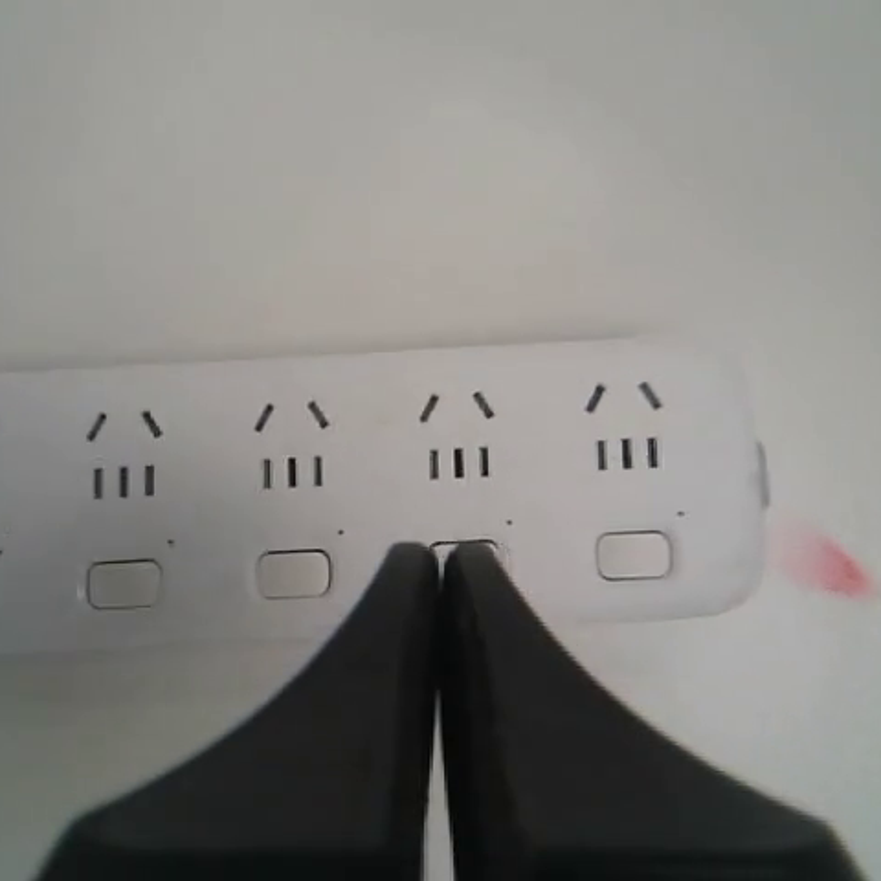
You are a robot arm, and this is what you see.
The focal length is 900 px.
<question>Measure the gap from the fingertips to the power strip at pixel (129, 505). Measure in centimeters. A rough figure will do. Leave out the unit.</question>
<answer>13</answer>
<question>How far should you strafe to line up with the switch at pixel (626, 555)? Measure in centimeters. A rough figure will do. Leave out the unit. Use signs: + is right.</question>
<answer>5</answer>
<question>Quick check: fingertips to the switch at pixel (626, 555), along the approach axis, how far? Measure in centimeters. A rough figure will do. Leave out the unit.</question>
<answer>9</answer>
